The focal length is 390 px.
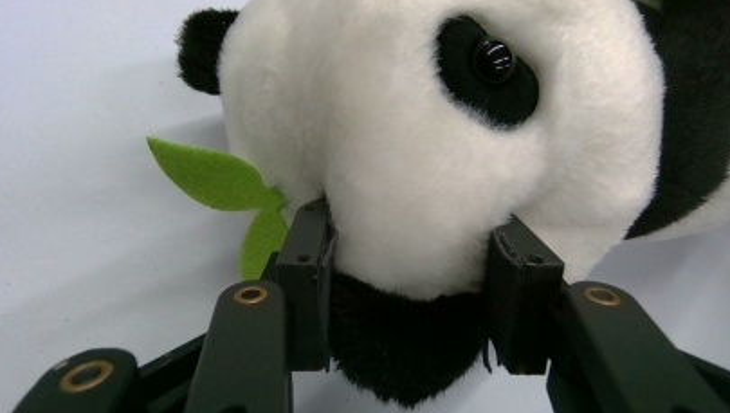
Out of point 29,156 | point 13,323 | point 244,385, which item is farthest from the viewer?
point 29,156

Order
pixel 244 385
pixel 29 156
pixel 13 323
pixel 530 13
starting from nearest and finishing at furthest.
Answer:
pixel 244 385 → pixel 530 13 → pixel 13 323 → pixel 29 156

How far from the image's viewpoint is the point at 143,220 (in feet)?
0.459

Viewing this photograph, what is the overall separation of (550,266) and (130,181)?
5.63 inches

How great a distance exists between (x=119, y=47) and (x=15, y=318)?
0.117 metres

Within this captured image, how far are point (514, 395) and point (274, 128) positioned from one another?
13.5cm

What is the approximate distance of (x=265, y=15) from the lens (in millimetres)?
95

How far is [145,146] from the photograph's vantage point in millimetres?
153

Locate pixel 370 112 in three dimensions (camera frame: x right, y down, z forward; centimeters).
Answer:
(0.1, -2.3, 9.7)

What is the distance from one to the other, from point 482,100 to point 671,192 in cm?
9.7

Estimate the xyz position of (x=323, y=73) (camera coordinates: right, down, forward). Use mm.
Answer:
(-11, -35, 103)

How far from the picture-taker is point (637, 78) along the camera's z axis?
0.082 metres

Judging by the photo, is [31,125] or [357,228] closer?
[357,228]

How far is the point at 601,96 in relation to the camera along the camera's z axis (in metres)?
0.082

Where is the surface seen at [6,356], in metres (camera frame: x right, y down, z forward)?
(-0.101, 0.042, 0.110)

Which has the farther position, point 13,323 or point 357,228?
point 13,323

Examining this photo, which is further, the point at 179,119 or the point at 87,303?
the point at 179,119

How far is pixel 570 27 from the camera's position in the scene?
0.081m

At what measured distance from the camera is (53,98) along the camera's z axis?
15.1 centimetres

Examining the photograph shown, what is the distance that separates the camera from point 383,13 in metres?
0.095

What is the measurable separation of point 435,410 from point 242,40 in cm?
13.5

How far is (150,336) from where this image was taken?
0.123 m

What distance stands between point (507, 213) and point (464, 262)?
0.050 feet
